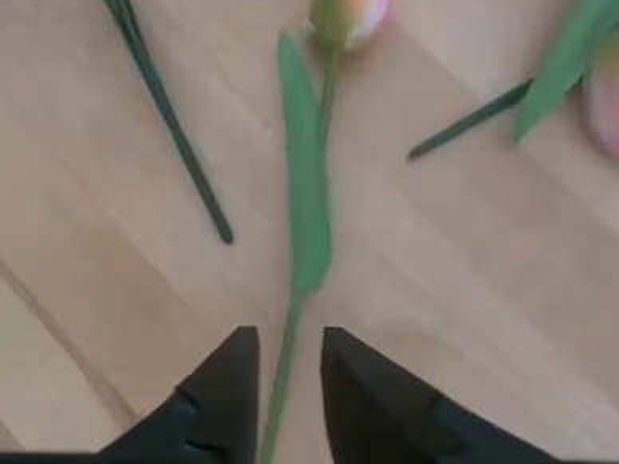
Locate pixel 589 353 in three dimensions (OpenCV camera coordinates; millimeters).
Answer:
(105, 46, 207)

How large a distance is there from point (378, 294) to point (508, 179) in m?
0.067

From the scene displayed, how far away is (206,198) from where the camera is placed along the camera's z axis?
0.687 ft

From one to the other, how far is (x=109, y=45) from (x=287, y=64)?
78mm

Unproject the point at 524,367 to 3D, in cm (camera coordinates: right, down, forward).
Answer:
(8.1, 5.2, 20.6)

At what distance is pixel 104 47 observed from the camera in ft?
0.707

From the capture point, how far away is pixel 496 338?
0.207 meters

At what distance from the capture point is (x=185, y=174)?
21.1 centimetres

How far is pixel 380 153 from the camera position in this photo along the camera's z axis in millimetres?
213

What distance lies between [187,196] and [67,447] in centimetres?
11.6

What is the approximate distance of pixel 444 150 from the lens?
0.699ft

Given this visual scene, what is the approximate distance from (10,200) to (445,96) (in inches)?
7.37

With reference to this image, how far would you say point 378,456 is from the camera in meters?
0.073

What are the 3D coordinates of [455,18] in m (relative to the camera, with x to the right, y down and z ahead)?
(0.057, -0.085, 0.218)

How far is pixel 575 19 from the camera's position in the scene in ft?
0.659

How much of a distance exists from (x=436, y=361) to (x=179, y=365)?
10.2cm

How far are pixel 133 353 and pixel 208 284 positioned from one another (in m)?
0.043

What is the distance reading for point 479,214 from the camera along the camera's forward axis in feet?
0.693
